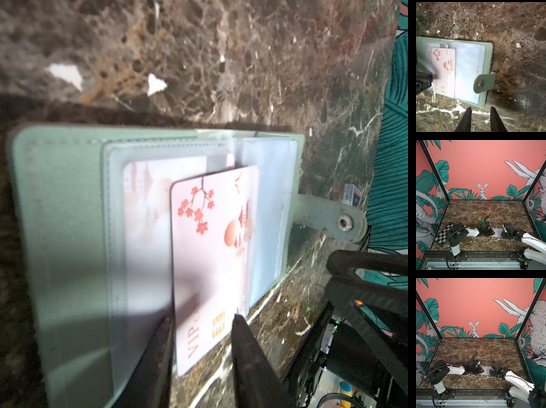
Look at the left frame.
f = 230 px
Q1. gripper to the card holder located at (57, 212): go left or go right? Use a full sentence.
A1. With respect to the fingers, the card holder located at (57, 212) is located on the left.

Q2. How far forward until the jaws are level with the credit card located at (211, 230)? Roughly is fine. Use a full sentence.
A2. Counting only the direction the gripper points, the credit card located at (211, 230) is ahead of the jaw tips by 2 cm.

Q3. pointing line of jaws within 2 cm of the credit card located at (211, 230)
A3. nope

